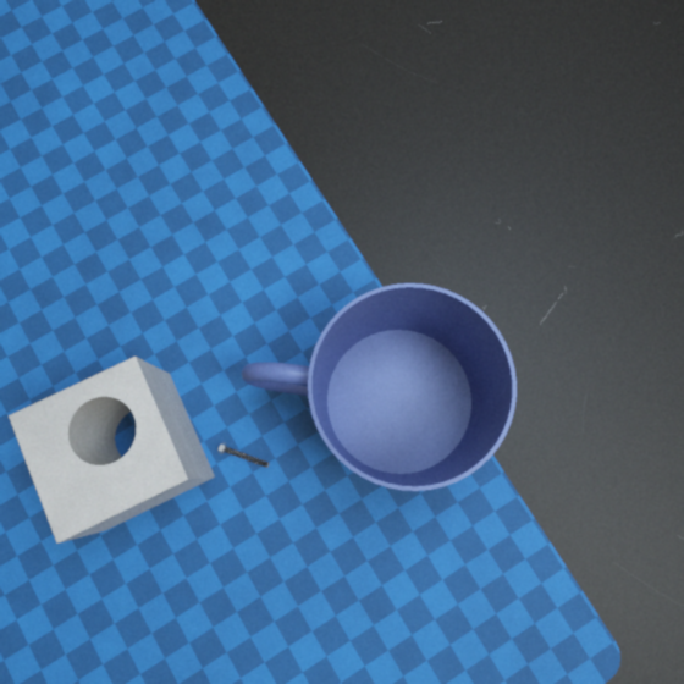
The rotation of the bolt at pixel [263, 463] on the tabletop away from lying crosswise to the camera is 20 degrees.
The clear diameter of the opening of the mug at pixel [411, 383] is 9 cm.
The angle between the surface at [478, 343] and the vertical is 3 degrees.
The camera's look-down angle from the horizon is 79 degrees.
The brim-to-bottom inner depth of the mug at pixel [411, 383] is 8 cm.
